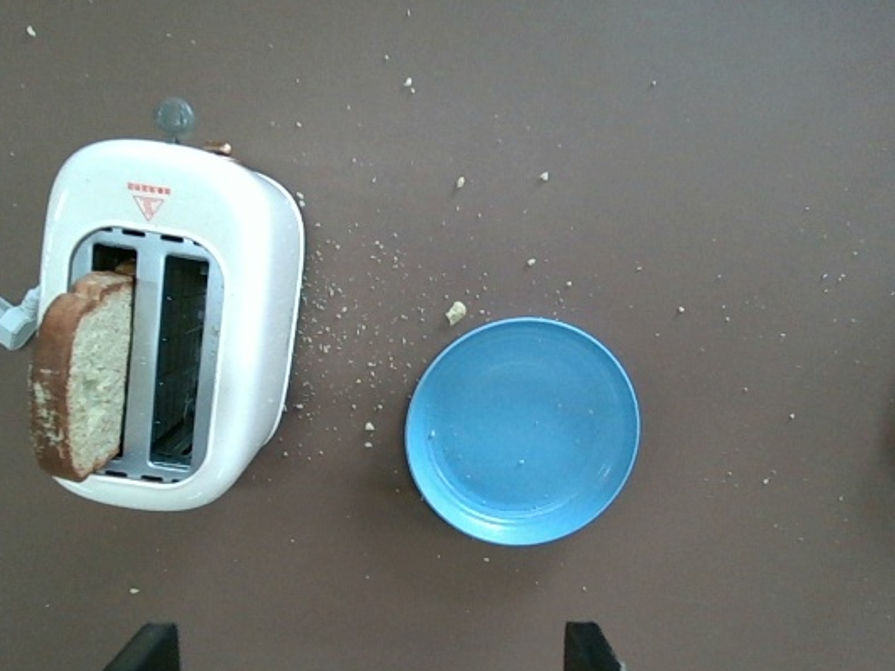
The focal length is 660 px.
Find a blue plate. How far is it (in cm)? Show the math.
Location: (523, 424)
Endpoints: (407, 430), (639, 430)
Size in pixels = 639 - 407 = 232 px
Actual size: about 19.7 cm
Depth = focal length * actual size / size in pixels = 660 * 19.7 / 232 = 56.0 cm
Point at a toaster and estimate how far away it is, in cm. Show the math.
Location: (209, 230)
Endpoints: (145, 507), (185, 145)
Size in pixels = sqrt((185 - 145)^2 + (507 - 145)^2) = 364 px
Actual size: about 21.5 cm
Depth = focal length * actual size / size in pixels = 660 * 21.5 / 364 = 39.0 cm
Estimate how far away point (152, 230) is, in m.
0.367
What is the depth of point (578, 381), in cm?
55.5
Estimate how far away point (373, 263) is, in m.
0.536
